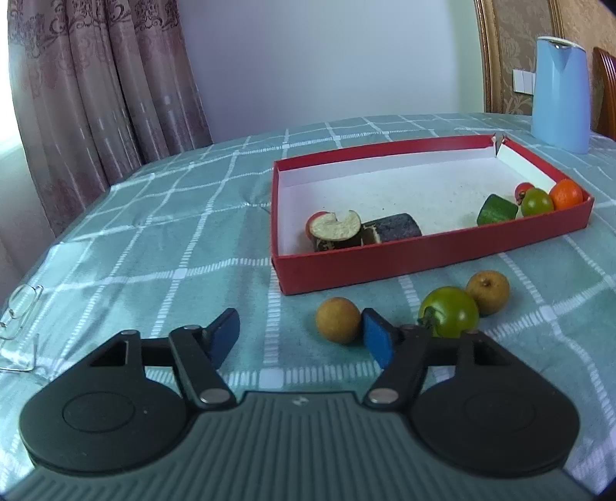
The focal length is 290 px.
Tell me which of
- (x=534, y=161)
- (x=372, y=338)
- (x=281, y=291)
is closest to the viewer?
(x=372, y=338)

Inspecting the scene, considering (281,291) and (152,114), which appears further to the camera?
(152,114)

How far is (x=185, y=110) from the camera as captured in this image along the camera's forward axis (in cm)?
114.0

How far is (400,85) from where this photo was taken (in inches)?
37.74

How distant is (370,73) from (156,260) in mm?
1070

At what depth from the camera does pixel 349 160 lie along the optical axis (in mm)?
330

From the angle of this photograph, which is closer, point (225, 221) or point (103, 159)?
point (225, 221)

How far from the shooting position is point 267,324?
0.18 metres

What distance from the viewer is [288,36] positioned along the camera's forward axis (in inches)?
36.77

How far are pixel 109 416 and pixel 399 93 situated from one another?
1215 mm

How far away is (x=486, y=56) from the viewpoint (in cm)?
69.1

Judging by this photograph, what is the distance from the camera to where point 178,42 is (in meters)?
0.98

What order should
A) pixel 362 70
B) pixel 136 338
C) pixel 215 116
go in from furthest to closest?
pixel 215 116, pixel 362 70, pixel 136 338

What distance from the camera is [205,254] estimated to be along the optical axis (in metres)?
0.25

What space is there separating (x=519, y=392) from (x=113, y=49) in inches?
46.52

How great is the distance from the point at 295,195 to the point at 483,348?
0.26 m

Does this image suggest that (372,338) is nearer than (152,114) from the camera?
Yes

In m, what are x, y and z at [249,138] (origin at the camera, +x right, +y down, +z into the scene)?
(-0.118, -0.245, 0.622)

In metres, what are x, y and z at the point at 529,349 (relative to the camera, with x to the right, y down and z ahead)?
(0.132, 0.060, 0.118)

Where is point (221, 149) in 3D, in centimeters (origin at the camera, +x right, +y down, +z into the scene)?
(-17.2, -20.8, 58.4)

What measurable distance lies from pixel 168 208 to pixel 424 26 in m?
1.11

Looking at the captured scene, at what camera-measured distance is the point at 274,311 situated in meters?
0.18

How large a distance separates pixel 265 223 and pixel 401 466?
25.4cm
